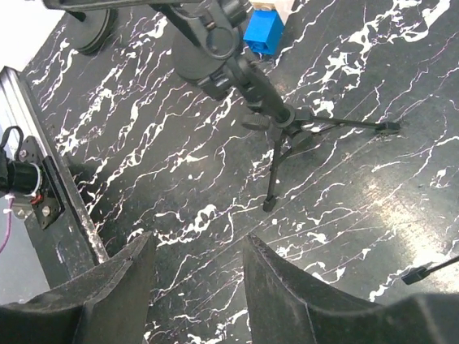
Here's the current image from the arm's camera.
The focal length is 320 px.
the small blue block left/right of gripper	Right
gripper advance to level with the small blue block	32.0 cm
